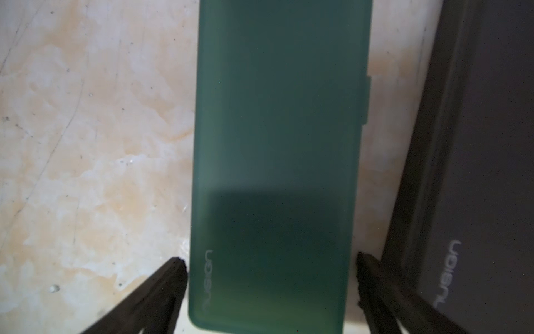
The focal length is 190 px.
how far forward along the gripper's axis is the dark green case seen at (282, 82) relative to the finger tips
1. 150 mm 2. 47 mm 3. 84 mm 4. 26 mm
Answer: 4
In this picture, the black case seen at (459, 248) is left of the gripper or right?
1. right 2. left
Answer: 1
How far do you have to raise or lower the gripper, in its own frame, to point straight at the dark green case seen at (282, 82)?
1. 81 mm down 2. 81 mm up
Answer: 2
